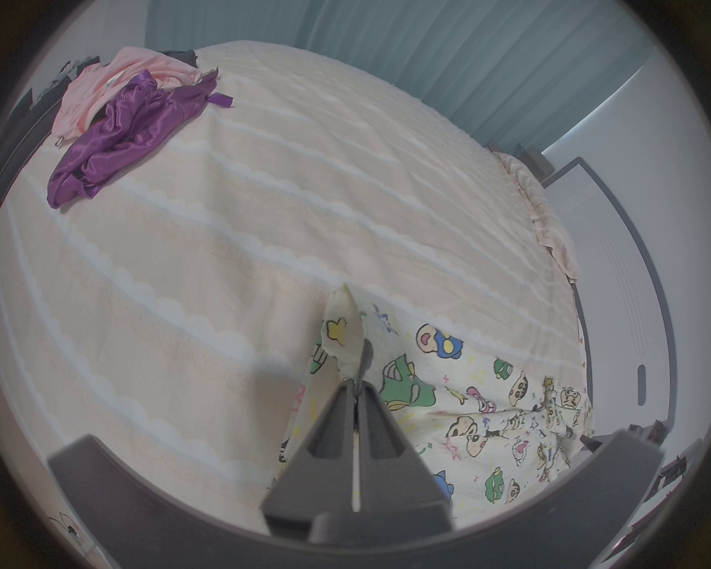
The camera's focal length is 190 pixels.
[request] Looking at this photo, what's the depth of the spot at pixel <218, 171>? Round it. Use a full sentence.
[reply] Looking through the camera, the spot at pixel <218, 171> is about 15 cm away.
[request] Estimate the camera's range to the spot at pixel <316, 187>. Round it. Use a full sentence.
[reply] The distance from the camera to the spot at pixel <316, 187> is 19 cm.
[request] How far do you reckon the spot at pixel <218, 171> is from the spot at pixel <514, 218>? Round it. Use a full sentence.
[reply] Measured in 3D, the distance from the spot at pixel <218, 171> to the spot at pixel <514, 218> is 69 cm.
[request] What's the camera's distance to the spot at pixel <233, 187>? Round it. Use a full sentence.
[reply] Looking through the camera, the spot at pixel <233, 187> is about 15 cm away.
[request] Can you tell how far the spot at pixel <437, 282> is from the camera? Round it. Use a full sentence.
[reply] The spot at pixel <437, 282> sits 21 cm from the camera.
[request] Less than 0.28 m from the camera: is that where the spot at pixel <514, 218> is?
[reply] No.
